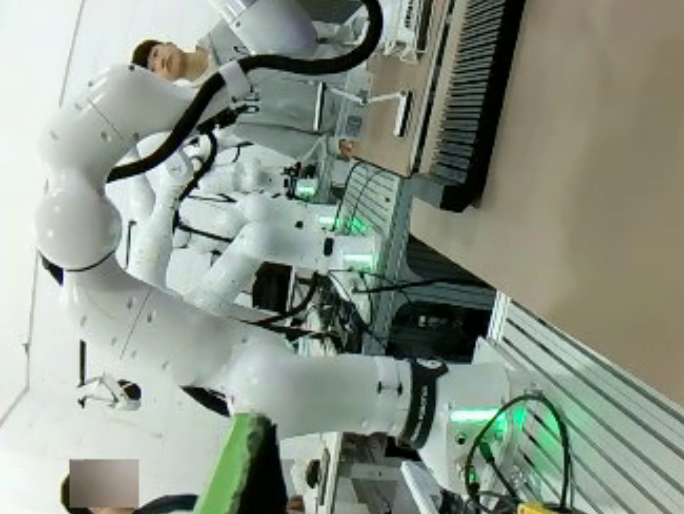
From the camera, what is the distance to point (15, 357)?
208.24 inches

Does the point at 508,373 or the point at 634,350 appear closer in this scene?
the point at 634,350

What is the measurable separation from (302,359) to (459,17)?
0.56m

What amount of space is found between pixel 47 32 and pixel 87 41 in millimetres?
297

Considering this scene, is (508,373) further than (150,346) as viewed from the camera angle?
Yes

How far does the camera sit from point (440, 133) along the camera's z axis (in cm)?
101.5

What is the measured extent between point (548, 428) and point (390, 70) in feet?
5.42

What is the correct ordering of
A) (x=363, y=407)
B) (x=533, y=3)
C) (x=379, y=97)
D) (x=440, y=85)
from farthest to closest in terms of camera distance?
(x=379, y=97) > (x=440, y=85) > (x=363, y=407) > (x=533, y=3)

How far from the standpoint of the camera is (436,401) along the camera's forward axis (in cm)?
102.1

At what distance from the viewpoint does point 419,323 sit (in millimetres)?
2318

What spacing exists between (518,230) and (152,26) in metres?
4.61

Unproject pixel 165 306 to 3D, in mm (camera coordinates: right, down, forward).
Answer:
(-223, 63, 935)

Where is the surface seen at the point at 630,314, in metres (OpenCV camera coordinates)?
(0.206, 0.043, 0.516)

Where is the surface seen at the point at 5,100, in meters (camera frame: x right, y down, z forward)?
(-2.368, -1.036, 4.846)

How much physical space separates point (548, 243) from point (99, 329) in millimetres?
547

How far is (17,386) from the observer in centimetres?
532.0

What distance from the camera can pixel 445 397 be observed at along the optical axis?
1018 millimetres

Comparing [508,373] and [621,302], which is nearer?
[621,302]

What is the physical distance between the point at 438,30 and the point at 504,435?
1.21m

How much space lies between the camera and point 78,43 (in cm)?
481.3

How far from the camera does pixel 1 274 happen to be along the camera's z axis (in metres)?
5.14

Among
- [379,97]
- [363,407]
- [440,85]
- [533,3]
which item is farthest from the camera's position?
[379,97]

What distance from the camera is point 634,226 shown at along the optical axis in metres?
0.53
